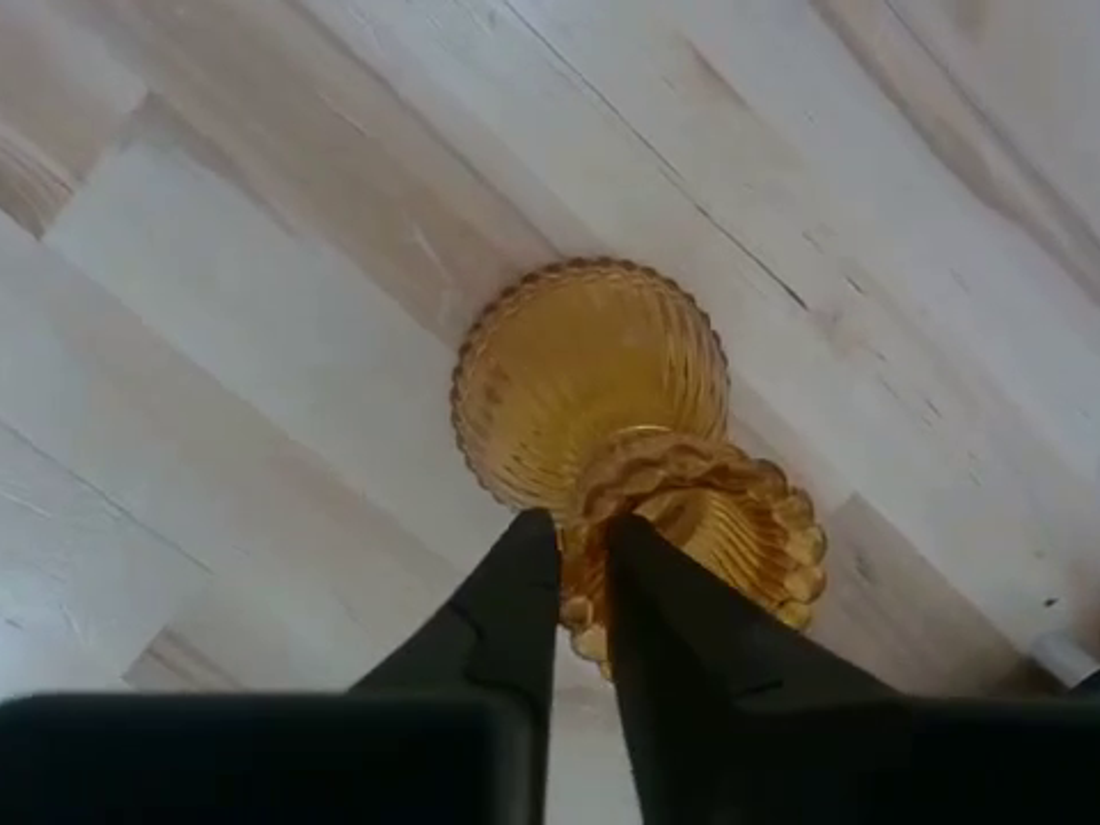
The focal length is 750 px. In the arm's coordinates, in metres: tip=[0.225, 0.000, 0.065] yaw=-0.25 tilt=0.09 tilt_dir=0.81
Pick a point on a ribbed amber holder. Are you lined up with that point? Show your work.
Ribbed amber holder: at (592, 365)
Spot straight below the gripper: (546, 427)
Error right in the image ≈ 0.010 m
Error up in the image ≈ 0.013 m
Image right, in the arm's axes = (cos(yaw), sin(yaw)) = (cos(-0.25), sin(-0.25)) = (0.969, -0.247)
Image up, in the arm's axes = (-sin(yaw), cos(yaw)) = (0.247, 0.969)
Move = error right × image right + error up × image up = 0.010 × (0.969, -0.247) + 0.013 × (0.247, 0.969) = (0.013, 0.010) m
Target = tip + move = (0.225, 0.000) + (0.013, 0.010) = (0.238, 0.010) m
Length of the move = √(0.013² + 0.010²) = 0.016 m
Lined up (within 0.02 m)? 0.016 < 0.02, so yes
